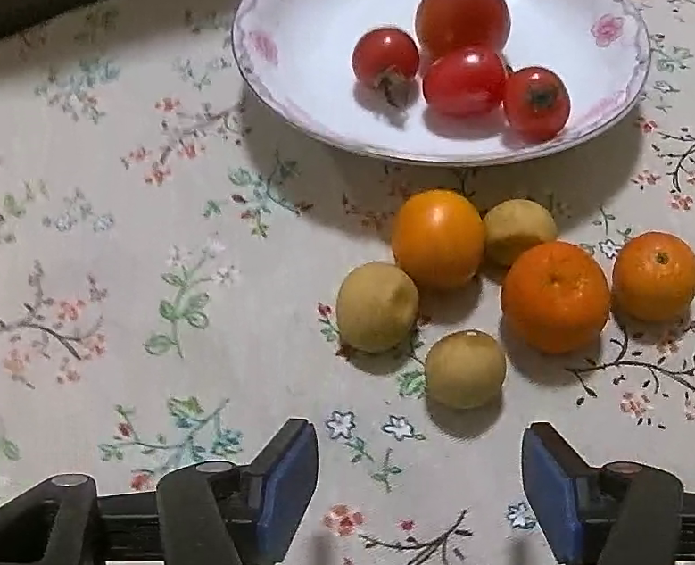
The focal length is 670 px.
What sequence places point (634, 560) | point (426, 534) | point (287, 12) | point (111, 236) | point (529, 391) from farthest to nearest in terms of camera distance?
1. point (287, 12)
2. point (111, 236)
3. point (529, 391)
4. point (426, 534)
5. point (634, 560)

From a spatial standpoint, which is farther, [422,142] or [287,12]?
[287,12]

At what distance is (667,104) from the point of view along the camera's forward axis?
285mm

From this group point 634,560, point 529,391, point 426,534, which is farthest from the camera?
point 529,391

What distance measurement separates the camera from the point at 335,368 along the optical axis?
0.222m

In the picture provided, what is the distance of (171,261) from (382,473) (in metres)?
0.112

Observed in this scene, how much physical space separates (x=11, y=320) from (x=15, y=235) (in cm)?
4.3

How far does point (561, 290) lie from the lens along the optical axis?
0.665 feet

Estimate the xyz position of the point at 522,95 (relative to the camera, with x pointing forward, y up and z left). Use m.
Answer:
(0.238, 0.071, -0.065)

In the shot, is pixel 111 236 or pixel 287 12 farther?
pixel 287 12

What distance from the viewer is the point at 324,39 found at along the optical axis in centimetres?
30.4

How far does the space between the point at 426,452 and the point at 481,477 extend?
0.063 feet

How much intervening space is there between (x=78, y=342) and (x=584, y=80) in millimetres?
238

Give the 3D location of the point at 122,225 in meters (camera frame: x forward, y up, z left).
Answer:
(0.259, 0.023, 0.091)

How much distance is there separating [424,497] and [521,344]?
64 millimetres

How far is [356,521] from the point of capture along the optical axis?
19.3 cm

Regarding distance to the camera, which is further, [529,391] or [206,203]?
[206,203]

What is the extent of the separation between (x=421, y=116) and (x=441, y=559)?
177 millimetres

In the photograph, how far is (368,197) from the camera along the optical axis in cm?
26.1

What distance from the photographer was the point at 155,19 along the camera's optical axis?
335mm

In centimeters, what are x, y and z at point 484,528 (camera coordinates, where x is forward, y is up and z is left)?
(19.0, -7.5, -4.0)

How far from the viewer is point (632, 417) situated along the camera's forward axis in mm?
206

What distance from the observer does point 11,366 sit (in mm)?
225
